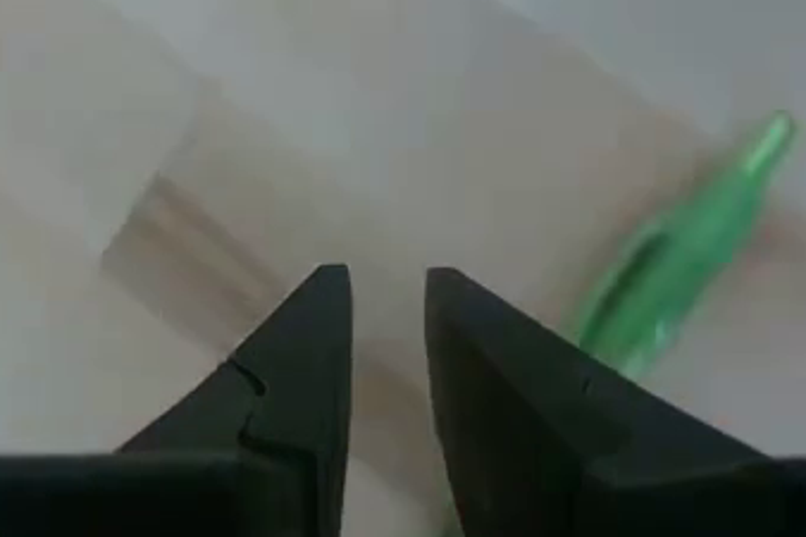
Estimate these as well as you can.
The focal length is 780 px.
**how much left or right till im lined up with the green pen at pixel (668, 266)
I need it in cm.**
right 5.2cm

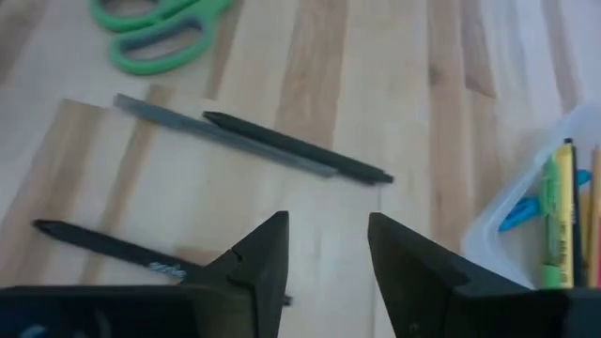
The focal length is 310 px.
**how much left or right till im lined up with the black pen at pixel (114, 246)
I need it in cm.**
left 11.2cm

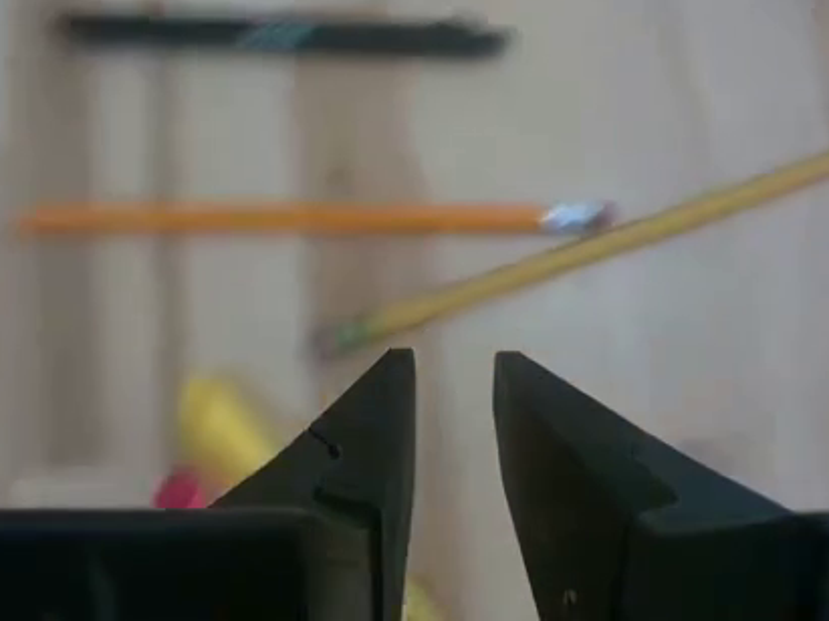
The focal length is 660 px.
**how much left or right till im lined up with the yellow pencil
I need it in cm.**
right 4.9cm

